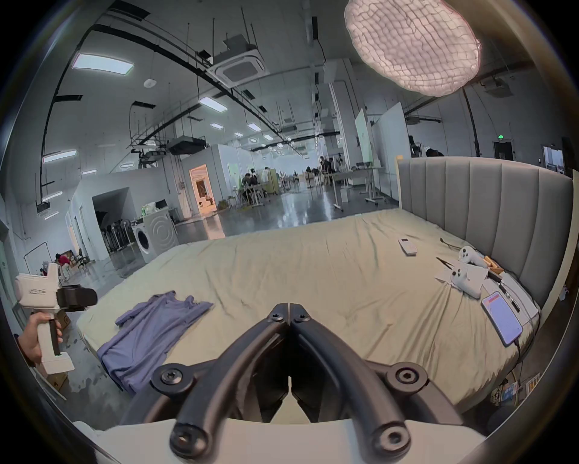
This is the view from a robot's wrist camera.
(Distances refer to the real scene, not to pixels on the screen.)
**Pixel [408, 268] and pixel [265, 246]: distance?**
about 0.700 metres

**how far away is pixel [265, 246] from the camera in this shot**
about 0.933 metres

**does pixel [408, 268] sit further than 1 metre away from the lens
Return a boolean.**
false

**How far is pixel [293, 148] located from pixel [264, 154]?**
about 1.320 metres

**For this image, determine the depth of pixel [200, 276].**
about 0.715 metres

